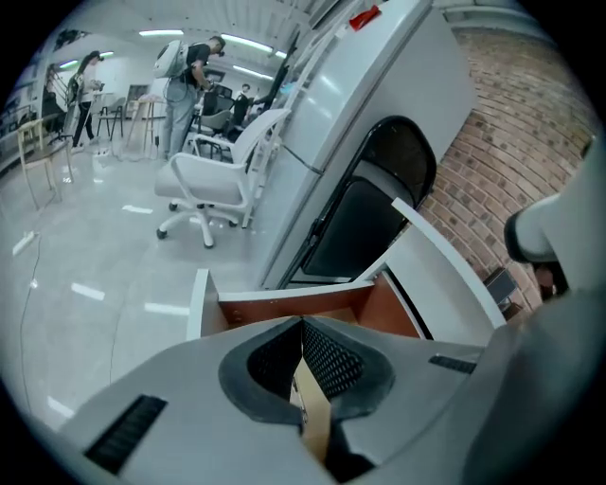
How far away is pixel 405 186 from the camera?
1.428 feet

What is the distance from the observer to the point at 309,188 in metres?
0.43

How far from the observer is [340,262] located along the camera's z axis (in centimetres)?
58.8

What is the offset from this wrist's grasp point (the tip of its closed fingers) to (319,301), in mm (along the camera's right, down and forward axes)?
(25, 52, 135)

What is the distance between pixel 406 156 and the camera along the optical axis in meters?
0.36

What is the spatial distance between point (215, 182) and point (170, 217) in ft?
2.06

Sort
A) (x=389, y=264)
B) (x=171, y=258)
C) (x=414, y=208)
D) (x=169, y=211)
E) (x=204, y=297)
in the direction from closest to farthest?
(x=204, y=297), (x=389, y=264), (x=414, y=208), (x=171, y=258), (x=169, y=211)

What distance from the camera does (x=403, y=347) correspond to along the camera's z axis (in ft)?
0.17

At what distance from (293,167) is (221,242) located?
2.335ft

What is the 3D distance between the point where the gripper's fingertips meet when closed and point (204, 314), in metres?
0.10

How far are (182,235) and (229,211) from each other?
0.38 metres

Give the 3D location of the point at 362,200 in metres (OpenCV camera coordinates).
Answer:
(0.204, -0.143, 0.445)

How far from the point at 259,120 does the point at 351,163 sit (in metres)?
0.73

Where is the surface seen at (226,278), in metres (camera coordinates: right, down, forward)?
(-0.420, 0.204, 0.747)

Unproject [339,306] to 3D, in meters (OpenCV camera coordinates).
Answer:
(0.087, 0.144, 0.304)

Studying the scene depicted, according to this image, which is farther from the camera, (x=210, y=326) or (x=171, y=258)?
(x=171, y=258)

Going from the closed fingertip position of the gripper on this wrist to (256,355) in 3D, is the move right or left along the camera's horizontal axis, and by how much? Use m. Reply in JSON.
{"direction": "left", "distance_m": 0.029}

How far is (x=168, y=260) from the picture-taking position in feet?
2.08

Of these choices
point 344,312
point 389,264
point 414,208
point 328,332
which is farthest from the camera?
point 414,208

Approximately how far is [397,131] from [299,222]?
43.2 cm

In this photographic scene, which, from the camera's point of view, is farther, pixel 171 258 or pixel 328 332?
pixel 171 258

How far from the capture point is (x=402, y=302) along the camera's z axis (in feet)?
0.67

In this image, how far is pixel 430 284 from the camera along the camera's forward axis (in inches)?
6.33

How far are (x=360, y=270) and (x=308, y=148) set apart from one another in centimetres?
58.8

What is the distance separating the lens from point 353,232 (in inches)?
20.06

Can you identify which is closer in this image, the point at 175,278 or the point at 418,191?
the point at 418,191

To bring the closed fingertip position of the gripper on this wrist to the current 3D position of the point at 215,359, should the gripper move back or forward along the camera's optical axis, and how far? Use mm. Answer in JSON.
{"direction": "back", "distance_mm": 65}
